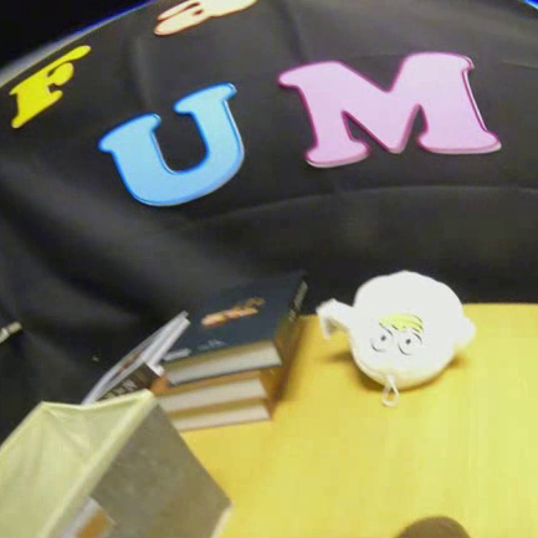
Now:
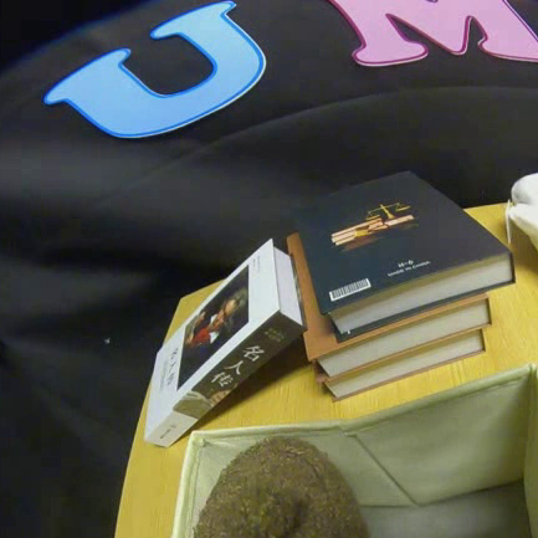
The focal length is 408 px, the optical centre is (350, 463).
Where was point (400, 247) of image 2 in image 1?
[225, 331]
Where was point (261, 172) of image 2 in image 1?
[224, 256]
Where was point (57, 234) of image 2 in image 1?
[83, 263]
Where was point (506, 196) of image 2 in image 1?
hidden
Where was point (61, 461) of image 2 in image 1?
hidden
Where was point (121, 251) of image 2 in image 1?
[120, 292]
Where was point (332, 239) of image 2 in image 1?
[205, 319]
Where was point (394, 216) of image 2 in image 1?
[249, 308]
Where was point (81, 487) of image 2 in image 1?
hidden
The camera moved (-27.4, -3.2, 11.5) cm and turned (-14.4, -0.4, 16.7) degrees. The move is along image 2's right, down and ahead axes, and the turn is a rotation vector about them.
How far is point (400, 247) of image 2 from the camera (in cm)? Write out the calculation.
Match in image 1: (225, 331)
Lens distortion: too large to triangulate
Estimated depth ≈ 31.8 cm
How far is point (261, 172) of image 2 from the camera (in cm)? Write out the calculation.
Match in image 1: (224, 256)
Lens distortion: too large to triangulate
Estimated depth ≈ 47.4 cm
